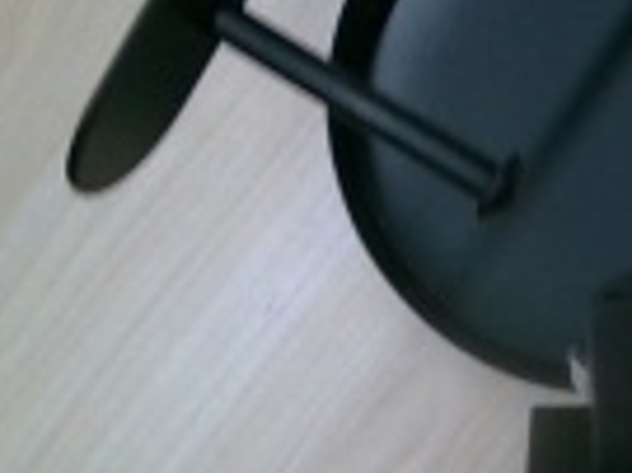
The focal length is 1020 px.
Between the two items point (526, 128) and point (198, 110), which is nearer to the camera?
point (526, 128)

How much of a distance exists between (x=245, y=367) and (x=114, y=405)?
0.043 metres

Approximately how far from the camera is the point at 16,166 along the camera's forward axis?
0.332 meters

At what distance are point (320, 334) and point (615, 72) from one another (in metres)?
0.116

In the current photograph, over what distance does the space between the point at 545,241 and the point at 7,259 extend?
0.160 metres

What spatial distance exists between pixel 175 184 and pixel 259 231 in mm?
28

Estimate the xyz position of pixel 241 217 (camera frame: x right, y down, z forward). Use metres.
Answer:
(-0.020, -0.005, 0.315)

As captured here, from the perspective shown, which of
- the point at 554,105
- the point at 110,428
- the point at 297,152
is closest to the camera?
the point at 554,105

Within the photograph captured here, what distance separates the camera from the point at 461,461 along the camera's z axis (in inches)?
11.98

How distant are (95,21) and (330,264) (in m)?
0.096

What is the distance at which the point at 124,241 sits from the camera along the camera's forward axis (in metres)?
0.326

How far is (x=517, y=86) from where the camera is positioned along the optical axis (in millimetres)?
290

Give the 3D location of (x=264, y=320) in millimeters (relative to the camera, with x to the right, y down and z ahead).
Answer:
(-14, 25, 316)

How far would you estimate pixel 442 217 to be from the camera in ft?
0.979

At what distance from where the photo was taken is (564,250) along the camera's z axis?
11.45 inches

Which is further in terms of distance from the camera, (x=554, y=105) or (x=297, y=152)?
(x=297, y=152)

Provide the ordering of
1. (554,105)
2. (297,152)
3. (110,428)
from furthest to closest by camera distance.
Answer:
(110,428) → (297,152) → (554,105)

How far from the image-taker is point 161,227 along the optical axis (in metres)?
0.322

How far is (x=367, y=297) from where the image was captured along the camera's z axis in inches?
12.09

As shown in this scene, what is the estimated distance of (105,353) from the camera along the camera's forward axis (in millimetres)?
331

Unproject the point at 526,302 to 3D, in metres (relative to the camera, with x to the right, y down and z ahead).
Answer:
(0.062, 0.019, 0.295)

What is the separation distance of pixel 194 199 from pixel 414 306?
7.3cm
